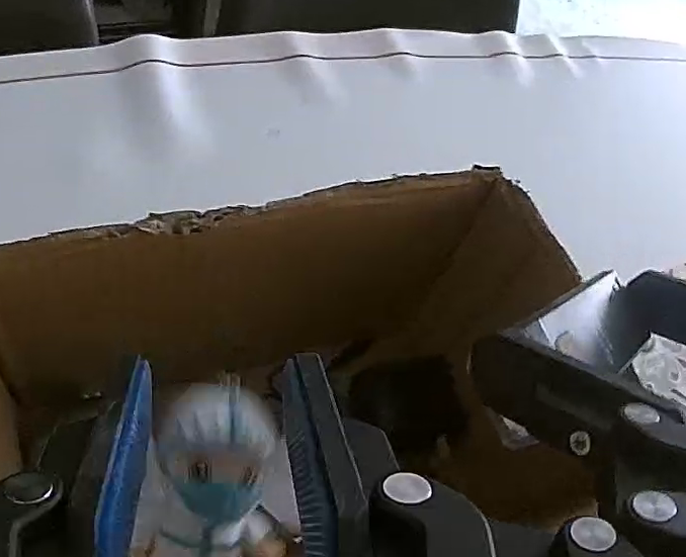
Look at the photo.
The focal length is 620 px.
[INFO] depth reading for the spot at (488,38): 0.590 metres
[INFO] the open cardboard box at (225,227)/the blue mask at (209,500) farther from lens: the open cardboard box
[INFO] distance between the white sheet at (123,136) and the open cardboard box at (225,227): 0.239 metres
[INFO] nearer the camera, the white sheet at (123,136) or the spot at (240,362): the spot at (240,362)
[INFO] which farther the spot at (87,500) or the spot at (470,219): the spot at (470,219)
[INFO] the spot at (112,448) depth (from camera): 0.087 metres
[INFO] the spot at (541,60) observed depth: 0.604 metres
[INFO] depth to the spot at (112,20): 1.510 metres
